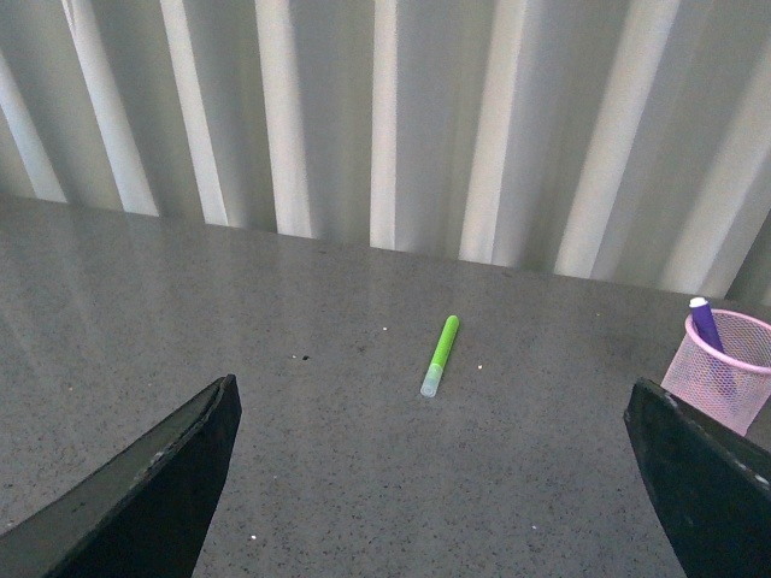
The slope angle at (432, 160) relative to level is 88 degrees.
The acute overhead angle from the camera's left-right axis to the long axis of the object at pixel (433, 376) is 72 degrees.
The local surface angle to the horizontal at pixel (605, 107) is 87 degrees.
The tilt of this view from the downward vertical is 59 degrees.
